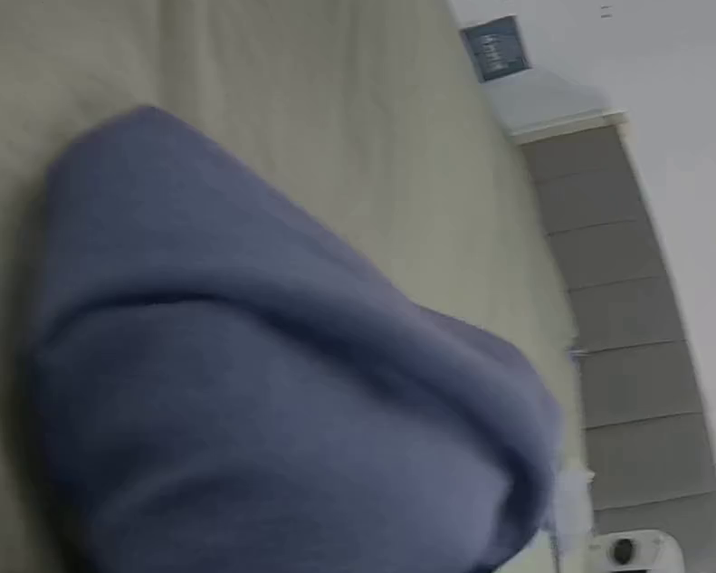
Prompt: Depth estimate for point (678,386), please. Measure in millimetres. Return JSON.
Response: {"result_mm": 873}

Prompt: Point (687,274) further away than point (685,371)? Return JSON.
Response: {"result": true}

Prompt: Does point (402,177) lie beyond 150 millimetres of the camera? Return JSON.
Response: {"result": true}

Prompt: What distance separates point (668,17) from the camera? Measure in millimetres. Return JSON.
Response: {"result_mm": 1000}

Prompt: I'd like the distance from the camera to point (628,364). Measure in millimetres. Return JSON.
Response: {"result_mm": 936}

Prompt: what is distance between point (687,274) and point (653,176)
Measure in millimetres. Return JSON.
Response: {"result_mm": 828}

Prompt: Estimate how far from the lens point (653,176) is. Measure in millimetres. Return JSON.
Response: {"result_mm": 1526}

